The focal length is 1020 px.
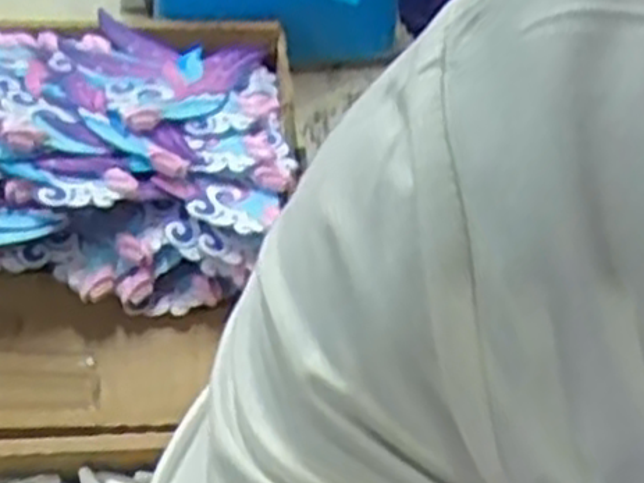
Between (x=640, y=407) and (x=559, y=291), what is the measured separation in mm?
28

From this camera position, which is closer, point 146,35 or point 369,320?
point 369,320

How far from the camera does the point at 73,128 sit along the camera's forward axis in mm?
691

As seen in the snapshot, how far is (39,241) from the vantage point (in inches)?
25.66

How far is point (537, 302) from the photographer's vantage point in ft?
0.632

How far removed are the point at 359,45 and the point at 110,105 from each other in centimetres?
25.5

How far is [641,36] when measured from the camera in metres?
0.195

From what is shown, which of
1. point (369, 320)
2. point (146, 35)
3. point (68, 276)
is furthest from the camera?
point (146, 35)

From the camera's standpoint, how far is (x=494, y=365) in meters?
0.196

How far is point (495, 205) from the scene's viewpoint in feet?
0.638

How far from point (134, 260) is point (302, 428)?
1.528 feet

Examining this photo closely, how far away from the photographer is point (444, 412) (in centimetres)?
20.5

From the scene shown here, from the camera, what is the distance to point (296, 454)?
0.731 feet

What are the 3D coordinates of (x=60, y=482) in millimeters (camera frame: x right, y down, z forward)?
(-148, 137, 564)

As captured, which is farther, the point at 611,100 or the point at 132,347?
the point at 132,347

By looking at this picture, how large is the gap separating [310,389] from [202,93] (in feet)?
1.855

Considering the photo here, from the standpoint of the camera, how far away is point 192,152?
711mm

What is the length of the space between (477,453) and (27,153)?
51.5cm

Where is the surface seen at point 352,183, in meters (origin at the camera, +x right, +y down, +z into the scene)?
(0.006, -0.013, 0.222)

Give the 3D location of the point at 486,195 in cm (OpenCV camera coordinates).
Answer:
(3.1, -0.9, 19.6)

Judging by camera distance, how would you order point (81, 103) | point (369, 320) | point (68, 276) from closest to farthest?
1. point (369, 320)
2. point (68, 276)
3. point (81, 103)

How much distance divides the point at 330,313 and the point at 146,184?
1.581ft

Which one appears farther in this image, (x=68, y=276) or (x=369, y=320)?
(x=68, y=276)
